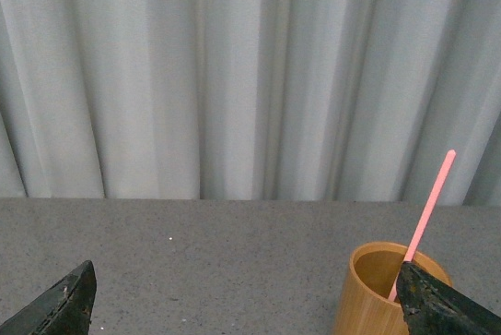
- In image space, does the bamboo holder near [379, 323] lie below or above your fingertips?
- Below.
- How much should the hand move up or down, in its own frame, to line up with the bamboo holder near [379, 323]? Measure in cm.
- Down by 17.6 centimetres.
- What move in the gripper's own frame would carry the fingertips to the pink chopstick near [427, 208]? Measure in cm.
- Right by 18.6 centimetres / down by 10.8 centimetres / forward by 19.7 centimetres.
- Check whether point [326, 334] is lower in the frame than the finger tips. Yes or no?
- Yes.
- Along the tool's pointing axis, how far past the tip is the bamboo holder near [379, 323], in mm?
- 128 millimetres.
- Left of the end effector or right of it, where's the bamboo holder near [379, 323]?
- Right.
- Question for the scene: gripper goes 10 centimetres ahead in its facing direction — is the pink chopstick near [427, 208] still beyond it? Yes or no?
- Yes.
